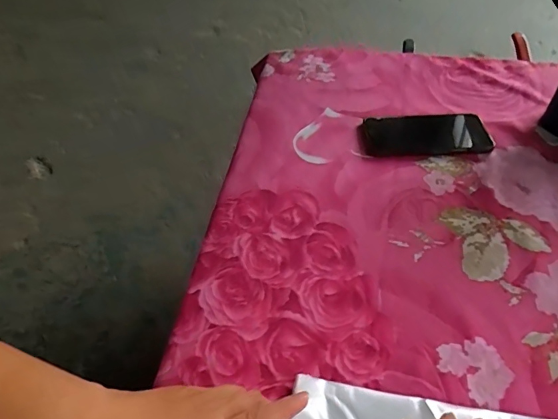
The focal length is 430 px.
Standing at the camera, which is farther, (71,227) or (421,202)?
(71,227)

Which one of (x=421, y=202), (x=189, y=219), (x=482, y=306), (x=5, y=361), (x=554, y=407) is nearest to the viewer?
(x=5, y=361)

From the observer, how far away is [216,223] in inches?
19.76

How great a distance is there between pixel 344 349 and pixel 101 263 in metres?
0.919

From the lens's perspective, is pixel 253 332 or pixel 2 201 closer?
pixel 253 332

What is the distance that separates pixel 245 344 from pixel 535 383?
25.5 cm

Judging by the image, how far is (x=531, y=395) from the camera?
361mm

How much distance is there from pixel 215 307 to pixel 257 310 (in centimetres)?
4.3

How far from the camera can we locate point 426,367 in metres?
0.379

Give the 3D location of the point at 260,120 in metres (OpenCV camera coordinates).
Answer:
(-0.027, -0.129, 0.617)

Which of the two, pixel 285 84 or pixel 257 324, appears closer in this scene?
pixel 257 324

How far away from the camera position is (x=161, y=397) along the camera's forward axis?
29.6 cm

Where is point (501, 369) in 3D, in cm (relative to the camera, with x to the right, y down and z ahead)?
(19.7, 14.1, 37.7)

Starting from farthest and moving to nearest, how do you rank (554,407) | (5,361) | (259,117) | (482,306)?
(259,117) > (482,306) > (554,407) > (5,361)

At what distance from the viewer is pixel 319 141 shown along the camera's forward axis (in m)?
0.576

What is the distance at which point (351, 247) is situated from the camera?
45.9 centimetres

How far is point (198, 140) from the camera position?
159.8cm

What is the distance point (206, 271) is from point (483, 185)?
341 mm

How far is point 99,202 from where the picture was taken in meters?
1.453

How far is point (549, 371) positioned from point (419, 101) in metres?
0.389

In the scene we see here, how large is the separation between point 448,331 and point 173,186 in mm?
1359

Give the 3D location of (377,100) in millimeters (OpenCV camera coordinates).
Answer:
(143, -158, 616)

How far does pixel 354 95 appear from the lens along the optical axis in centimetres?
63.5
